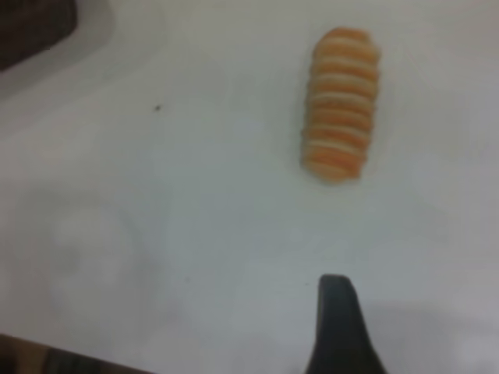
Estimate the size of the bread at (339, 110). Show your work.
Actual span ~ 14.9 cm
Edges: (329, 181), (352, 28)
Span in the image = sqrt((352 - 329)**2 + (181 - 28)**2) = 155 px
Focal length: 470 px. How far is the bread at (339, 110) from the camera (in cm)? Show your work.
Distance from the camera = focal length * actual span / span in the image = 470 * 14.9 / 155 = 45.2 cm
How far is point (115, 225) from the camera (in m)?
0.454
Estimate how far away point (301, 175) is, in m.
0.445
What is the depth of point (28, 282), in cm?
44.9
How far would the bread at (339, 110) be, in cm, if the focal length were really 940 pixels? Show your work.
Distance from the camera = focal length * actual span / span in the image = 940 * 14.9 / 155 = 90.4 cm
